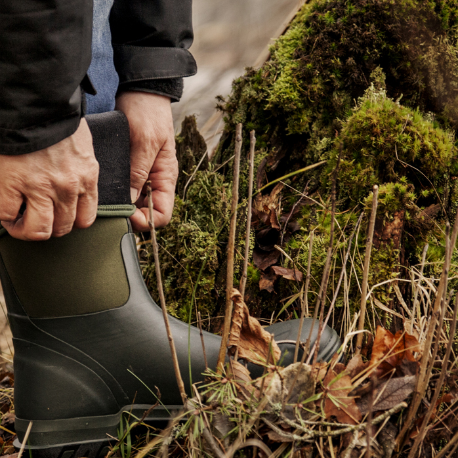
Query: What distance is the mossy tree stump from the camera at? Answer in centimeters.
Result: 116.6
Query: Can you tell how far the rolled jacket cuff at <25, 135> is from the camera? Answer in centimeters.
Result: 94.8
